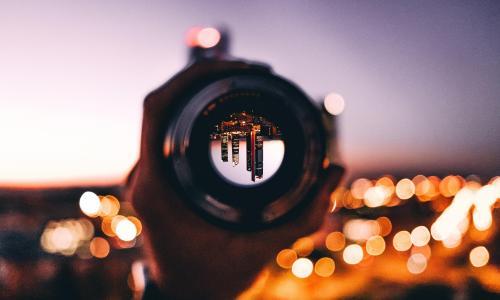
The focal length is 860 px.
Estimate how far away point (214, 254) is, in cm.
40.0
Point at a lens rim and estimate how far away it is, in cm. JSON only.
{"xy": [271, 202], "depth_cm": 39.9}
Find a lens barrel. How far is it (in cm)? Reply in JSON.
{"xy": [246, 149], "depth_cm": 40.8}
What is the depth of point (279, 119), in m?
0.405
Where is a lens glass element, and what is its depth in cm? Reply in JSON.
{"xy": [246, 148], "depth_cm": 40.8}
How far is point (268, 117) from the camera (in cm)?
41.1
